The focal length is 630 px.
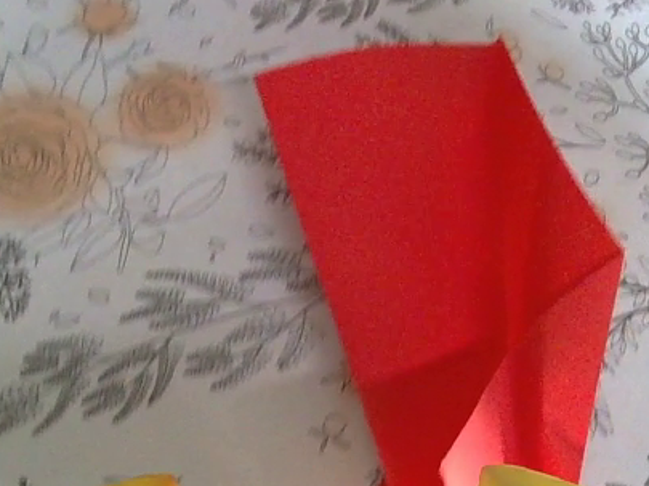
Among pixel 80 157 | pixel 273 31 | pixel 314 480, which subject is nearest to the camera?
pixel 314 480

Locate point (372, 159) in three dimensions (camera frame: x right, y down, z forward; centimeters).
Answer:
(1.4, -2.5, 19.0)

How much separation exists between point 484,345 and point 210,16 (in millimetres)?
135

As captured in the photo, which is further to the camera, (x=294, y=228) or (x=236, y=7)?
(x=236, y=7)

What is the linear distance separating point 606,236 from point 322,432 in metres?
0.106

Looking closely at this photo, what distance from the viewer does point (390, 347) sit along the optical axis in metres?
0.171

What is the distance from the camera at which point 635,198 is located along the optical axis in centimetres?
20.9

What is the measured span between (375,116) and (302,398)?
89mm

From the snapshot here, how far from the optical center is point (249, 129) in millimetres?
192

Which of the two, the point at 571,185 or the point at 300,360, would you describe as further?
the point at 571,185

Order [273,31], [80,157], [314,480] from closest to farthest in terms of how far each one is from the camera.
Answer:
1. [314,480]
2. [80,157]
3. [273,31]

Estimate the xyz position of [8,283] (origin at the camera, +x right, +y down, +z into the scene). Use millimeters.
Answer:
(-83, 11, 162)

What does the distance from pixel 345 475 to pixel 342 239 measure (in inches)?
2.55

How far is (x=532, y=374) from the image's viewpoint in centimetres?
17.3

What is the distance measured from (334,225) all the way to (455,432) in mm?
66

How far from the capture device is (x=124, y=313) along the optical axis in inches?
6.49

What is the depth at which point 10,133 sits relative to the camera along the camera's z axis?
0.585 feet

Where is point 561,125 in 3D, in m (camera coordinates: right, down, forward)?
(0.081, -0.040, 0.214)

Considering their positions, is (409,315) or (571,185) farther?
(571,185)

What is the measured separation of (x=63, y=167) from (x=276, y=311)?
0.073m

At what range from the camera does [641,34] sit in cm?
23.7

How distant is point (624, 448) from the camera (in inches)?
6.89

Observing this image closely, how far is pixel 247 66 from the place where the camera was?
20.1cm
